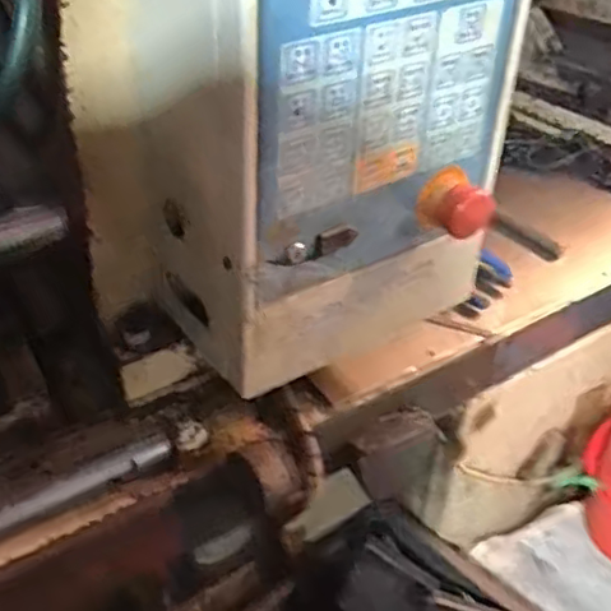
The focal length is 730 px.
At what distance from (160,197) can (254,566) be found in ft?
1.623

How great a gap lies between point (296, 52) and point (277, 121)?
4.1 cm

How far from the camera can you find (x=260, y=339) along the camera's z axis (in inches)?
19.96

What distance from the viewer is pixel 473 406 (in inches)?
31.71

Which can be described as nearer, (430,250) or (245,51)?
(245,51)

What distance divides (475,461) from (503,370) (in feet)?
0.394

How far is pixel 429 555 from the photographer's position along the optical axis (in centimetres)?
87.6

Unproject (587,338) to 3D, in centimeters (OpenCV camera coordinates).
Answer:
(31.3, 3.3, 87.6)

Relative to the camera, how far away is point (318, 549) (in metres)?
0.893

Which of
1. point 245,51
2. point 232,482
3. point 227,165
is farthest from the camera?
point 232,482

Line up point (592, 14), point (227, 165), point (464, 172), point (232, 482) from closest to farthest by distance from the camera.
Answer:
1. point (227, 165)
2. point (464, 172)
3. point (232, 482)
4. point (592, 14)

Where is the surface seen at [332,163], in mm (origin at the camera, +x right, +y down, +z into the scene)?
(16, -92, 466)

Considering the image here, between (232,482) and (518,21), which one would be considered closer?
(518,21)

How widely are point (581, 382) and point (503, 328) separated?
8.80 inches

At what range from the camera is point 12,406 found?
0.599 m

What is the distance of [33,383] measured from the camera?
2.020ft

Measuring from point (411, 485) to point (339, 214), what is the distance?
0.536 metres

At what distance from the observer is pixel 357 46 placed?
42.6cm

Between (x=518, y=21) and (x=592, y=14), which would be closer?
(x=518, y=21)

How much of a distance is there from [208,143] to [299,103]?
7.1 cm

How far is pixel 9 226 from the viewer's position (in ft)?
1.834

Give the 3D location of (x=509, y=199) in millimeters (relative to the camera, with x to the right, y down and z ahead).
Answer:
(241, -130, 903)

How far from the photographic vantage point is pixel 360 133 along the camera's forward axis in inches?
18.38
